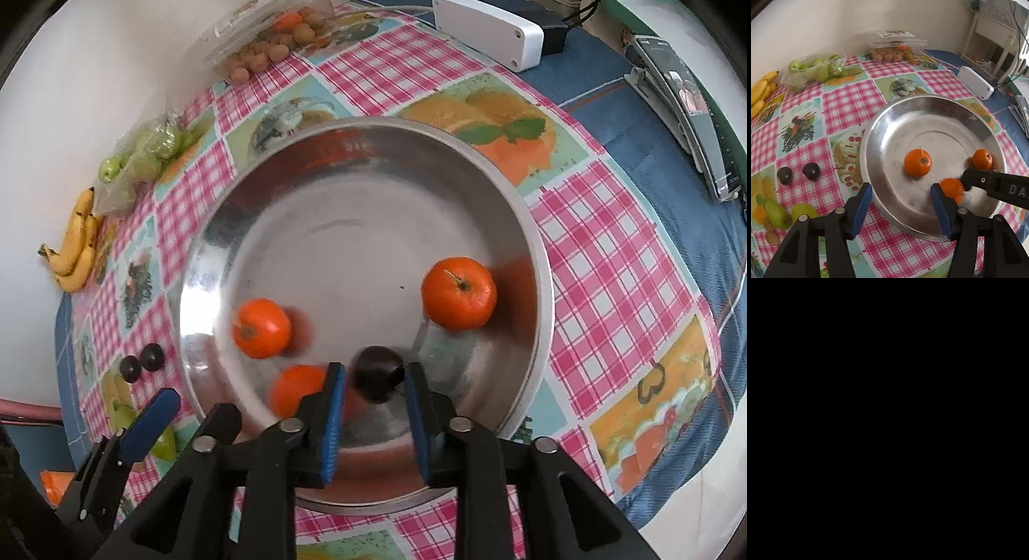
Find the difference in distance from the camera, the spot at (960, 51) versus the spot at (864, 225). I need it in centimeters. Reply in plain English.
The offset in depth of the spot at (960, 51) relative to the spot at (864, 225) is 35.2 cm.
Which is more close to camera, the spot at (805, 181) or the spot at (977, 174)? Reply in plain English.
Between the spot at (805, 181) and the spot at (977, 174), the one more in the foreground is the spot at (977, 174).
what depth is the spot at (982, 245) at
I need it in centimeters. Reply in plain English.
The camera depth at the spot at (982, 245) is 10.8 cm.
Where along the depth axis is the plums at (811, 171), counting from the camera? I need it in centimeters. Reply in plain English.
Relative to the camera, the plums at (811, 171) sit at a depth of 15.5 cm.
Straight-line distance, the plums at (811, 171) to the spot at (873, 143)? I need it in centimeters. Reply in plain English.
Straight-line distance, the plums at (811, 171) to the spot at (873, 143): 9.8 cm.
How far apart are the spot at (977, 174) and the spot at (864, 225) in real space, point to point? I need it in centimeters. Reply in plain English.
The actual distance between the spot at (977, 174) and the spot at (864, 225) is close to 15.0 cm.
